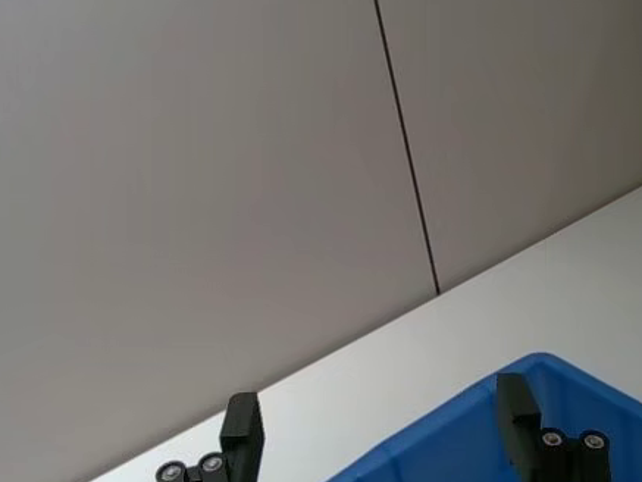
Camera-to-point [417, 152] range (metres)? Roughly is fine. 0.58 metres
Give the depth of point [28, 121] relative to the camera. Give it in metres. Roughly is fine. 0.42 metres
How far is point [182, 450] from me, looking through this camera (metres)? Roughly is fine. 0.50 metres
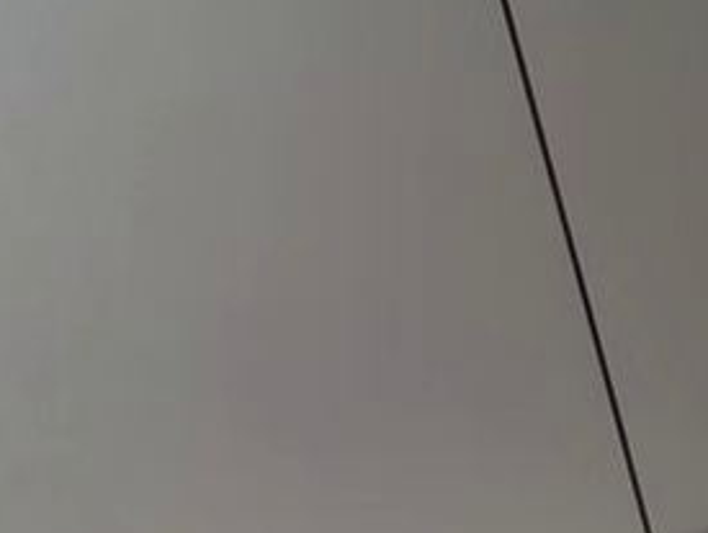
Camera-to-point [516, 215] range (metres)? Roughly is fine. 0.54 metres
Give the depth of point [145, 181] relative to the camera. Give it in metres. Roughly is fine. 0.47 metres
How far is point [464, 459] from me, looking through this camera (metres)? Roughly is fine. 0.54 metres
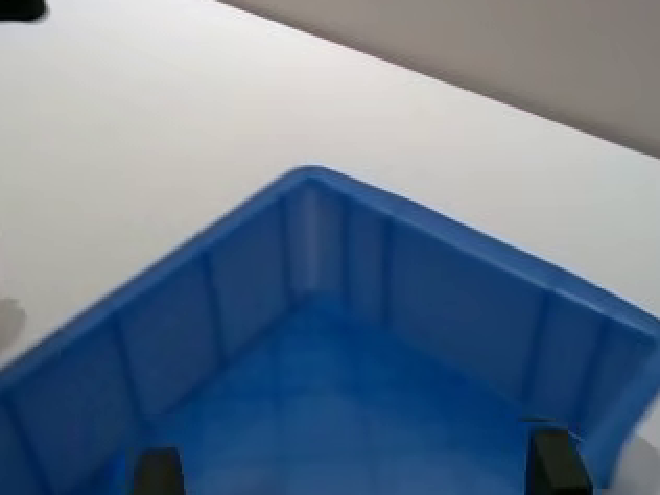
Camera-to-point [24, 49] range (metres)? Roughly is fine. 0.62 metres
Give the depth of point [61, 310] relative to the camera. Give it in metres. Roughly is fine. 0.41 metres
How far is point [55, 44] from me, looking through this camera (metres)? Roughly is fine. 0.62 metres
